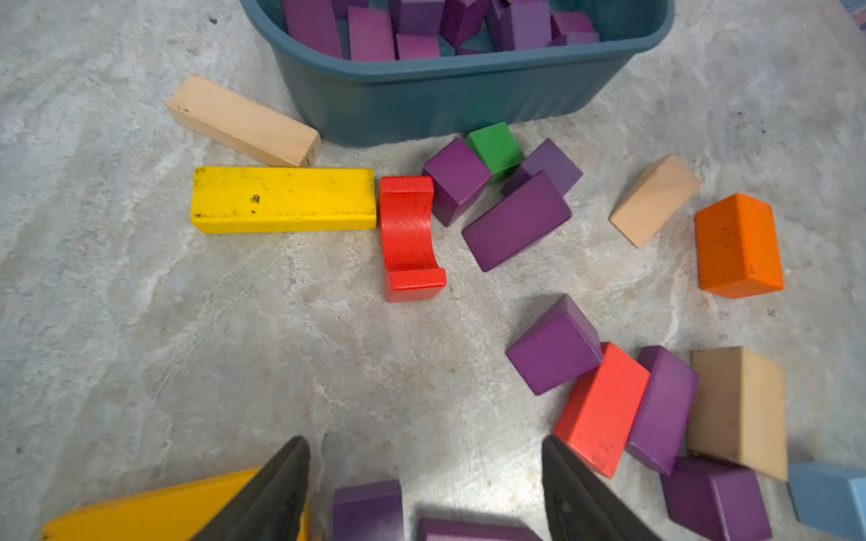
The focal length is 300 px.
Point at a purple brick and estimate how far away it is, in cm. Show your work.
Pixel: (367, 511)
Endpoints: (331, 510), (403, 510)
Apparent size = 403 - 331 = 72 px
Physical size ≈ 3.0 cm
Depth = focal length · physical size / apparent size = 300 · 3.0 / 72 = 12.5 cm
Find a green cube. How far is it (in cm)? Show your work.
Pixel: (494, 147)
Endpoints: (482, 128), (511, 168)
Apparent size = √((511 - 482)² + (168 - 128)²) = 49 px
Physical size ≈ 3.0 cm
Depth = focal length · physical size / apparent size = 300 · 3.0 / 49 = 18.4 cm
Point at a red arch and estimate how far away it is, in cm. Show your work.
Pixel: (407, 233)
Endpoints: (381, 240), (431, 236)
Apparent size = √((431 - 381)² + (240 - 236)²) = 50 px
Physical size ≈ 2.8 cm
Depth = focal length · physical size / apparent size = 300 · 2.8 / 50 = 16.8 cm
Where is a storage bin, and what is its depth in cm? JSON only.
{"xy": [446, 103], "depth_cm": 16.4}
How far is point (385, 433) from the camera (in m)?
0.152
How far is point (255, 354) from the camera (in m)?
0.150
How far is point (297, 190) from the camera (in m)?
0.159
